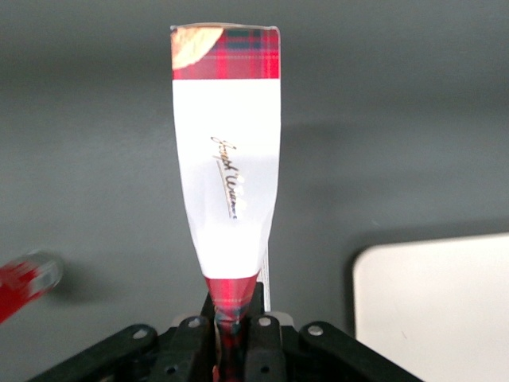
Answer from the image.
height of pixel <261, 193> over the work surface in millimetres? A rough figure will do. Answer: 231 millimetres.
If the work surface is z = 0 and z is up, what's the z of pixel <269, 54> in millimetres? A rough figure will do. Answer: 230 millimetres.
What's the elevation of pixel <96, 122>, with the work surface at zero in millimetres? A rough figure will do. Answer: 0 millimetres.
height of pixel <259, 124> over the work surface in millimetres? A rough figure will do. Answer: 230 millimetres.
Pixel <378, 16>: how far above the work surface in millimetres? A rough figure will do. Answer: 0 millimetres.
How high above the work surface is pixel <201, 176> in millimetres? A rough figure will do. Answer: 230 millimetres.
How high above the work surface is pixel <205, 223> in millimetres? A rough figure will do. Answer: 231 millimetres.
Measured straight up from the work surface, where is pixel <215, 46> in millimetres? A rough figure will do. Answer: 229 millimetres.
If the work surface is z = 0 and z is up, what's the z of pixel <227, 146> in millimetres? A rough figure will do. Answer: 230 millimetres.
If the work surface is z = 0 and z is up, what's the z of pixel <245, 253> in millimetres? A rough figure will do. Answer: 233 millimetres.
